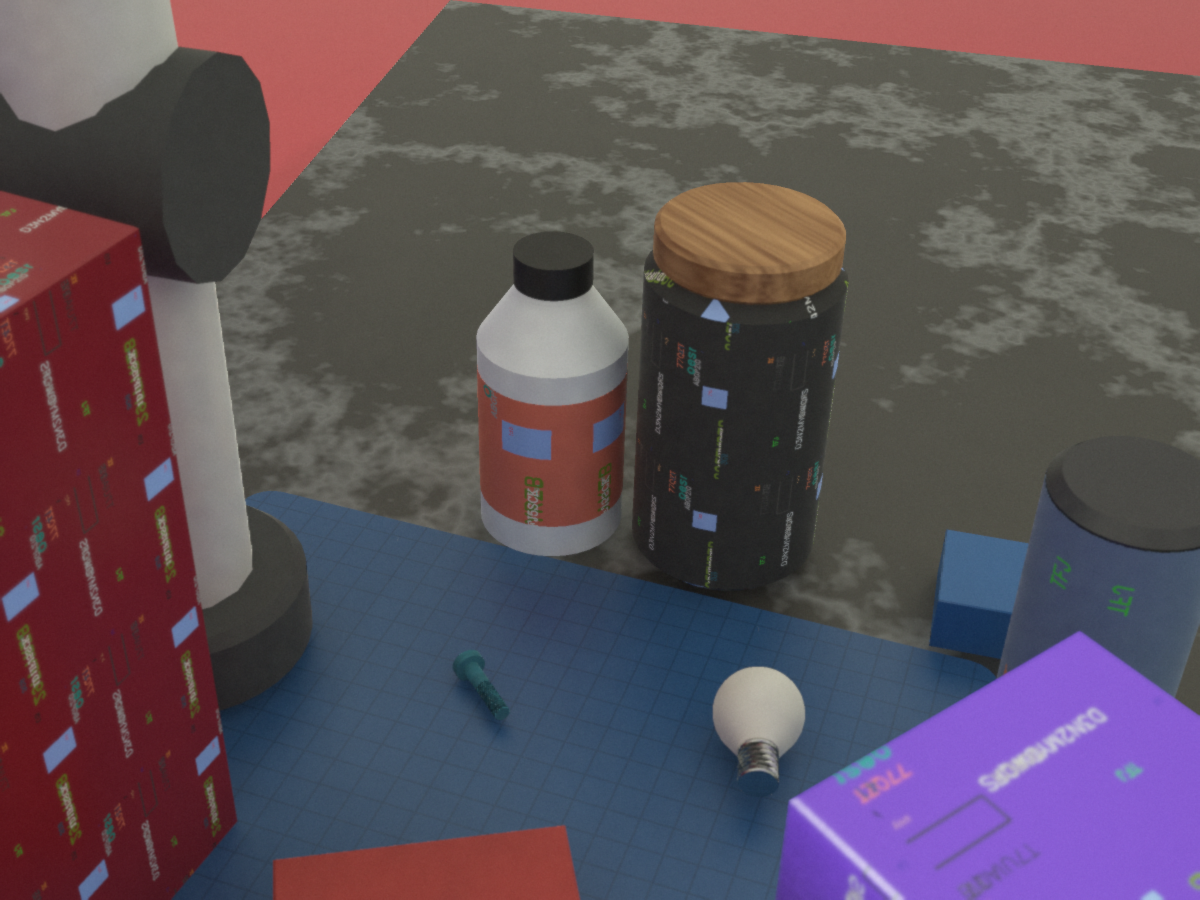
What distance separates the bottle at pixel (552, 403) from the camera? (in cm) Leave out the unit. 57.8
Camera-to-jar at pixel (736, 382) range? (in cm) Leave out the unit. 54.3
Find the depth of the block at pixel (976, 593). (in cm) Leave out the unit. 57.4
I need to know which of the spot at (844, 51) and the spot at (134, 211) is farther from the camera. spot at (844, 51)
Find the real distance, not the image one, between the block at pixel (976, 593) and the spot at (134, 211). (in cm) Leave out the unit. 32.7
Need the closer of the spot at (229, 658) and the spot at (447, 569) to the camera. spot at (229, 658)
